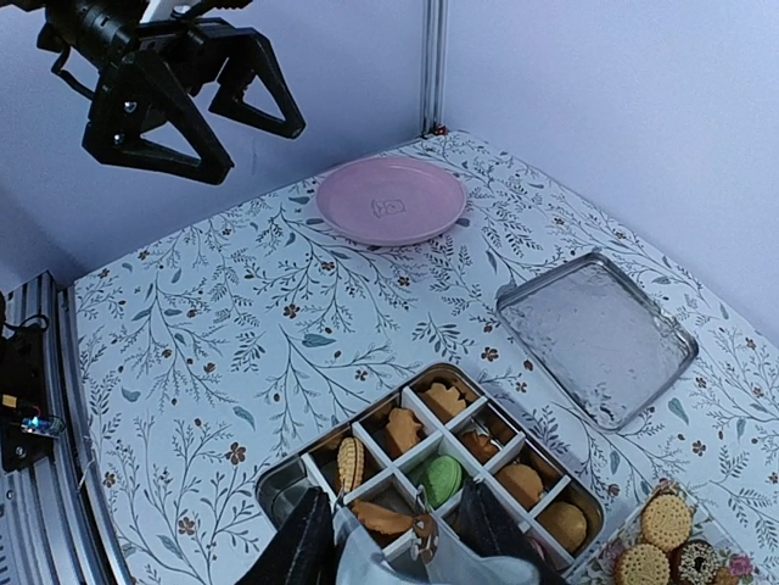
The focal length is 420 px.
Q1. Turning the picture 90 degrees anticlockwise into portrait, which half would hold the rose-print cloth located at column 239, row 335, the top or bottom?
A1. Bottom

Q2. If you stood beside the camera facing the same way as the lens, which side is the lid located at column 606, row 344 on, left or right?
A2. Right

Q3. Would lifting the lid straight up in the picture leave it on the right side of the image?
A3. Yes

